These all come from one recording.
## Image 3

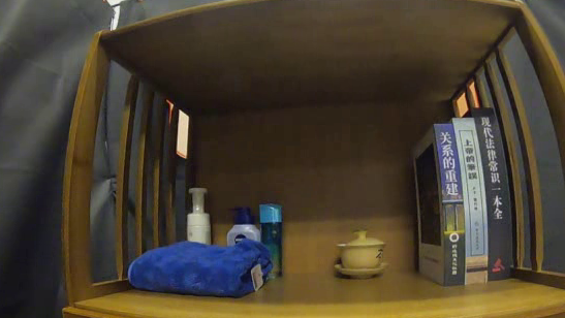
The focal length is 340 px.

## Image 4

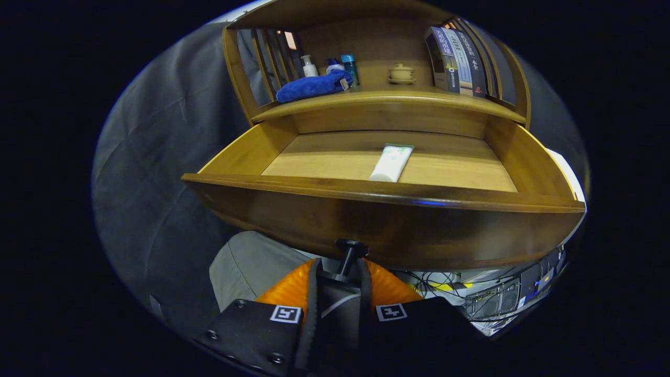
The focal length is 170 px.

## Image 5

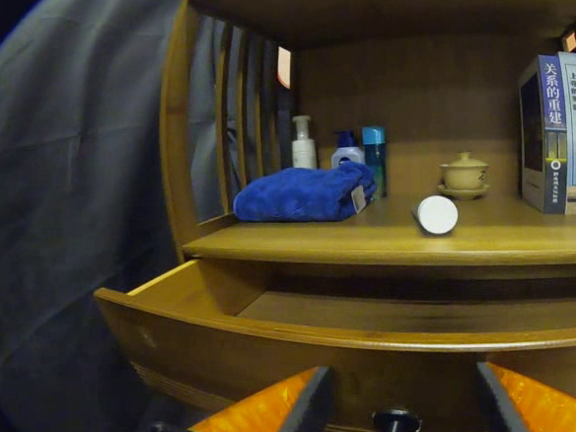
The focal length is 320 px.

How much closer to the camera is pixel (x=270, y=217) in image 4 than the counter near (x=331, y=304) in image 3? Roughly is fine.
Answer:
18 centimeters
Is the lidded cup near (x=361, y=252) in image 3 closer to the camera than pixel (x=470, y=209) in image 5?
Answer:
no
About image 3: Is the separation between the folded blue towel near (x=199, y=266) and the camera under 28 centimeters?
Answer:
no
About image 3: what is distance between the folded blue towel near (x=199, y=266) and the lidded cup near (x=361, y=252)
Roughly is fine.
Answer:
25 centimeters
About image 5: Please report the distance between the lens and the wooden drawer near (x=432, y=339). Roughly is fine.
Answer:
12 centimeters
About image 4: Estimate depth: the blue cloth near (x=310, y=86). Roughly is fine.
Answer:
31 centimeters
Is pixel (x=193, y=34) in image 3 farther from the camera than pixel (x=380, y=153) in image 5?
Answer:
no
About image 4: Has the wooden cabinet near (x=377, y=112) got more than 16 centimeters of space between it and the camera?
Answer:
yes
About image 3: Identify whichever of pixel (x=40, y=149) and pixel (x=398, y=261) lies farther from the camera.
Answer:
pixel (x=40, y=149)
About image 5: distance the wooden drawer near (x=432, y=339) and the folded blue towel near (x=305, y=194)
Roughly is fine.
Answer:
30 centimeters
